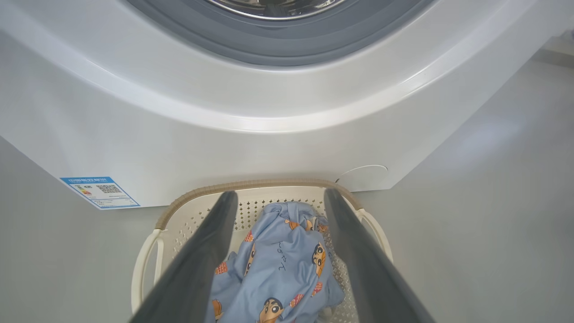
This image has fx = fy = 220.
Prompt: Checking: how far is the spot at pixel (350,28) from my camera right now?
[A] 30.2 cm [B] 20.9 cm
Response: B

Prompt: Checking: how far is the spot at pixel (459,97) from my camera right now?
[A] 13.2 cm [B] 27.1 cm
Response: B

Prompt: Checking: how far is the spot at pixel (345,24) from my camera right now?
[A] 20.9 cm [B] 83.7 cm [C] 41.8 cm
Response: A

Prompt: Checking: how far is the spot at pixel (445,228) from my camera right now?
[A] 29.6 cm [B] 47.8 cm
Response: B

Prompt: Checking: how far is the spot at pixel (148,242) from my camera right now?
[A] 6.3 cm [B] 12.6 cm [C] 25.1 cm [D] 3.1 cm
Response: C

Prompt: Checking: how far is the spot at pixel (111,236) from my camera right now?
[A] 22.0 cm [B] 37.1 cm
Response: B

